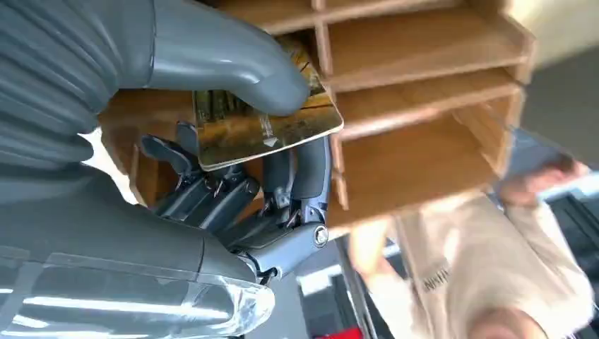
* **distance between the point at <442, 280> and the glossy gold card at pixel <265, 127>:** 30.1 inches
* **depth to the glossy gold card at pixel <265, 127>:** 5.2 inches
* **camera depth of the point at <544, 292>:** 25.7 inches
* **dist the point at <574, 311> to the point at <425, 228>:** 13.1 inches
